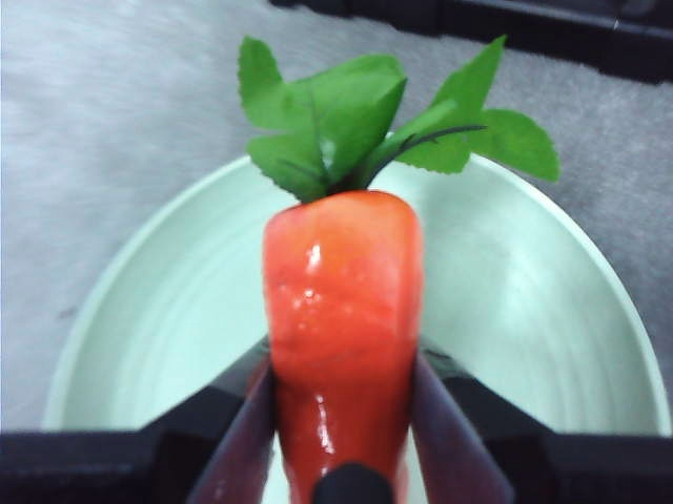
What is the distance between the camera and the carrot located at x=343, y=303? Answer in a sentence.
The z-distance from the camera to the carrot located at x=343, y=303 is 97 mm.
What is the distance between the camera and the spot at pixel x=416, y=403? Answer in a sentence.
The z-distance from the camera to the spot at pixel x=416, y=403 is 113 mm.
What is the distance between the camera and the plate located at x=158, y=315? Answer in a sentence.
The z-distance from the camera to the plate located at x=158, y=315 is 210 mm.
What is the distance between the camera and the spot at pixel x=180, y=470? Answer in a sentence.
The z-distance from the camera to the spot at pixel x=180, y=470 is 65 mm.
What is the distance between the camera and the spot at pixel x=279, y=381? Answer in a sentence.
The z-distance from the camera to the spot at pixel x=279, y=381 is 106 mm.
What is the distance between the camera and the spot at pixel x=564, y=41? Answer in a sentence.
The z-distance from the camera to the spot at pixel x=564, y=41 is 201 mm.
